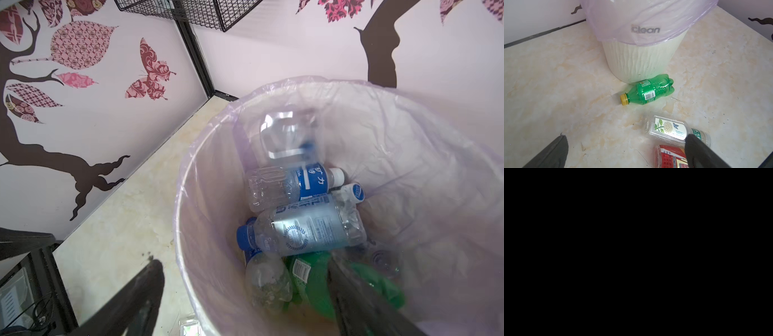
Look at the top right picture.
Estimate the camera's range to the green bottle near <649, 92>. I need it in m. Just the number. 0.357
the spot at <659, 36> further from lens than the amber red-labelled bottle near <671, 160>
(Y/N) N.
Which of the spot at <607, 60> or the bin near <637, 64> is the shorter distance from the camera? bin near <637, 64>
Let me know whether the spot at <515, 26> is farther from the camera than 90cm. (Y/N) N.
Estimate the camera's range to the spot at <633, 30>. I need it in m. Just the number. 0.215
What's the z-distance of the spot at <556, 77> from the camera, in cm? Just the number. 40.6
